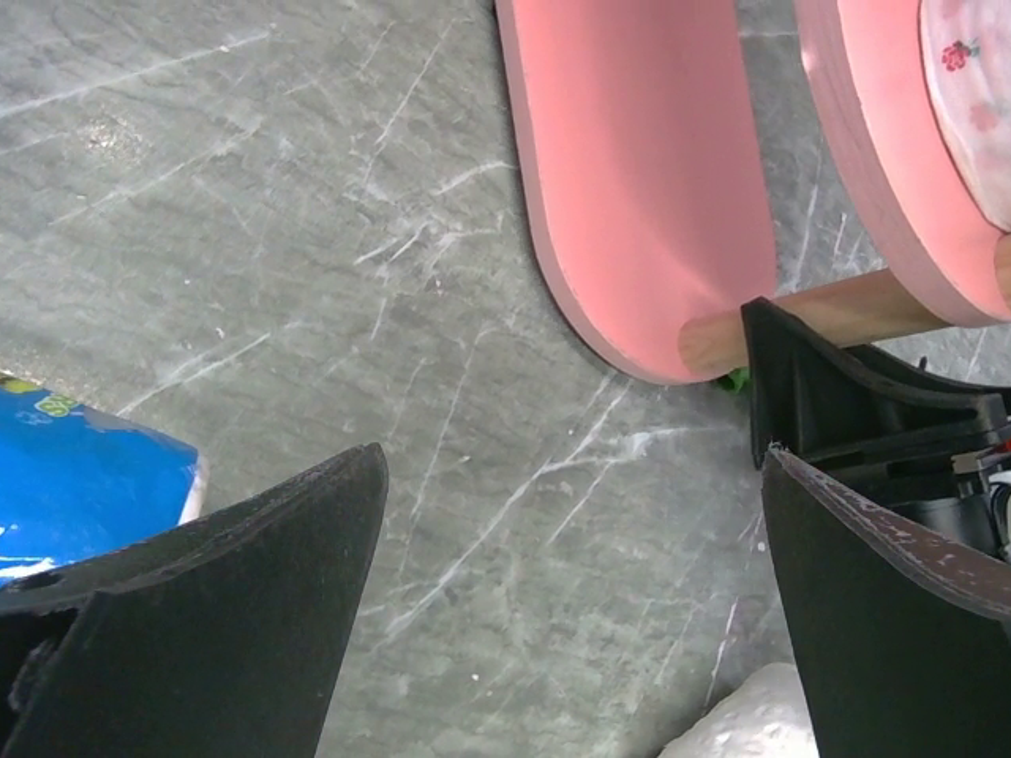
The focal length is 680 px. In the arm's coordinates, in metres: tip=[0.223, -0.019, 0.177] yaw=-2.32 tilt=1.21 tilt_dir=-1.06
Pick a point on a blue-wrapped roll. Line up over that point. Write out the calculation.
Blue-wrapped roll: at (63, 482)
Where the gripper would land: (321, 490)
Error right in the picture ~ -0.086 m
Error up in the picture ~ -0.006 m
Picture right, in the arm's axes = (cos(yaw), sin(yaw)) = (cos(-2.32), sin(-2.32)) = (-0.681, -0.732)
Picture up, in the arm's axes = (-sin(yaw), cos(yaw)) = (0.732, -0.681)
Move = error right * picture right + error up * picture up = -0.086 * (-0.681, -0.732) + (-0.006) * (0.732, -0.681) = (0.054, 0.067) m
Goal = tip + move = (0.223, -0.019) + (0.054, 0.067) = (0.277, 0.048) m
Distance to move = sqrt(0.054**2 + 0.067**2) = 0.086 m
Already lined up (within 0.02 m)? 0.086 >= 0.02, so no
